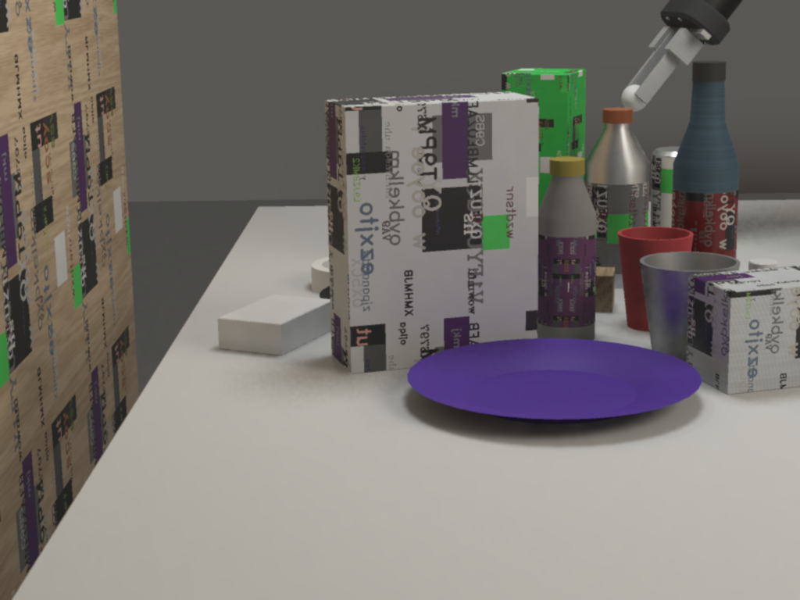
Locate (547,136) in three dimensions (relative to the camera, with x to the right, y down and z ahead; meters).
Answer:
(0.150, -0.167, 1.523)

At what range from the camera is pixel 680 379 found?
3.712 ft

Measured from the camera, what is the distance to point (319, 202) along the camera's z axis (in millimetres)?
5811

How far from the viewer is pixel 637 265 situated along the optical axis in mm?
1316

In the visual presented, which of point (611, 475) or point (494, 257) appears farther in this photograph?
point (494, 257)

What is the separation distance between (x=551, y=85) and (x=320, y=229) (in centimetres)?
44.3

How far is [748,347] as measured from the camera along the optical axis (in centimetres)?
113.5

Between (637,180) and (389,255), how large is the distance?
0.382 m

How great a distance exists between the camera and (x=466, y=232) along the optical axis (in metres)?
1.215

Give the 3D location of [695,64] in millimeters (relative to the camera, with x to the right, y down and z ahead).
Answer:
(267, -213, 1352)

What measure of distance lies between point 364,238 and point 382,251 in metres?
0.018

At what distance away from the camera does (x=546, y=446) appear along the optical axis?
1.028m

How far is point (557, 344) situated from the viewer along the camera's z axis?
1.233m

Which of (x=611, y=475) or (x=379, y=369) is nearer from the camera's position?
(x=611, y=475)

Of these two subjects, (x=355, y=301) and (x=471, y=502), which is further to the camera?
(x=355, y=301)

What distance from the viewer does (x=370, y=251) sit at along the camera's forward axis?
1.194 m

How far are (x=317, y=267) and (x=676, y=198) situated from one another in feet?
1.206
